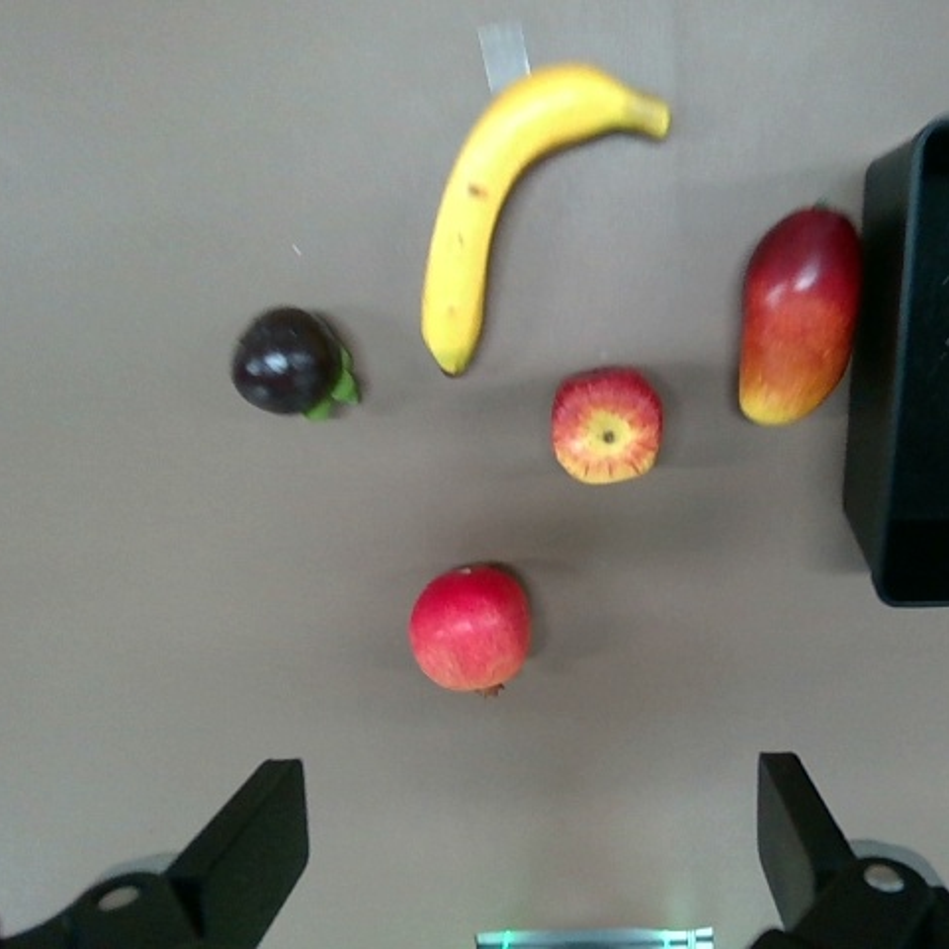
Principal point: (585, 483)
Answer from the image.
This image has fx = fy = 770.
Prompt: Tell me the x, y, z offset in millimetres from the gripper's fingertips to the red apple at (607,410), along camera axes x right, y down, z forward.
Response: [22, -102, 252]

Prompt: The banana's position minus the fingertip position, in camera axes x right, y down, z forward, units of millimetres: what is it?
Response: [2, -258, 229]

